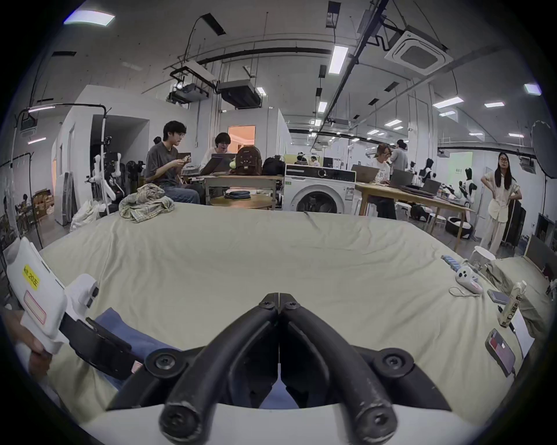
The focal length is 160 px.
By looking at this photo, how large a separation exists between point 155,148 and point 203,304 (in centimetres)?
166.3

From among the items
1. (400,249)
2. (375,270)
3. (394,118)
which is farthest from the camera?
(394,118)

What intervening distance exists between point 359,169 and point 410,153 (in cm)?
550.5

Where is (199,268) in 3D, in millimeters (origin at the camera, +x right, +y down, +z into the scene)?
(-200, 117, 374)

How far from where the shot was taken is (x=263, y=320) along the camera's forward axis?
7.3 centimetres

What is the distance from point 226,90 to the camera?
12.715ft

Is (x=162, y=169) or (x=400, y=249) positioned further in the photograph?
(x=162, y=169)

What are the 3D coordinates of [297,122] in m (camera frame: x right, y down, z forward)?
(0.873, -4.636, 6.675)

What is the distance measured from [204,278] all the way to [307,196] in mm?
1124

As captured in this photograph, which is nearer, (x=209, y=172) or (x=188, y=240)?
(x=188, y=240)

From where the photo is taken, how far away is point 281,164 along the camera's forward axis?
1.433 m

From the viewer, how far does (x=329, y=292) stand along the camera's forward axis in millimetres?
328

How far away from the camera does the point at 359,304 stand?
28.7 cm

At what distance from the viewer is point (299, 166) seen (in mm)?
1245

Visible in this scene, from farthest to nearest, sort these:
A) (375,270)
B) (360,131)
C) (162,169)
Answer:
(360,131) → (162,169) → (375,270)

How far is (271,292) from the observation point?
12.78 inches

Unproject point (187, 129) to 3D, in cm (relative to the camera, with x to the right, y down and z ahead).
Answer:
(-322.2, -328.4, 466.9)

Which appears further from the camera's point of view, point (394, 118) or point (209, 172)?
point (394, 118)

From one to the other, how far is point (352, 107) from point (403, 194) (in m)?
7.400

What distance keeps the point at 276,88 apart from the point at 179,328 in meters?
7.855

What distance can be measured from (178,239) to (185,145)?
5.800 m

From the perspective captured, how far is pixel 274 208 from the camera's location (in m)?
1.618

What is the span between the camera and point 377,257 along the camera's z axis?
46.5 centimetres
